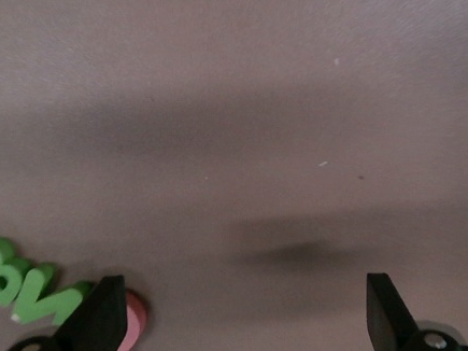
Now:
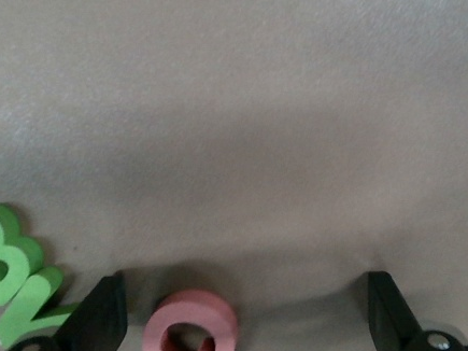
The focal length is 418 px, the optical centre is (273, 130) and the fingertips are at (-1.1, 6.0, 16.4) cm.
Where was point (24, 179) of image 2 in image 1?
[17, 220]
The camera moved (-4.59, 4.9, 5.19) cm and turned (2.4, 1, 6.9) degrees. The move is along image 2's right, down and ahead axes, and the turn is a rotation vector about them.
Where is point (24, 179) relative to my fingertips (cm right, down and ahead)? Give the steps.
Same point in image 1: (17, 220)
Lens distortion: small
Without the rotation = (17, 220) rotated by (-2.4, -1, -6.9) degrees = (18, 271)
Shift in y = 271 − 179 = 92 px
Pixels from centre = 271 − 130 = 141 px
Depth = (focal length × move down − pixels from centre × move ahead) ÷ shift = (418 × 4.9 − 141 × 5.19) ÷ 92 = (2048.2 − 731.79) ÷ 92 = 1316.41 ÷ 92 = 14.3 cm
Right of the camera = (x − centre x) × depth ÷ focal length = (24 − 273) × 14.3 ÷ 418 = -8.5 cm
Down from the camera = (y − centre y) × depth ÷ focal length = (179 − 130) × 14.3 ÷ 418 = 1.7 cm
From the fingertips = (right, down, depth) − fingertips = (-8.5, 1.7, 14.3) − (-1.1, 6.0, 16.4) = (-7.4, -4.3, -2.1) cm
Would the fingertips close on that exact spot? no
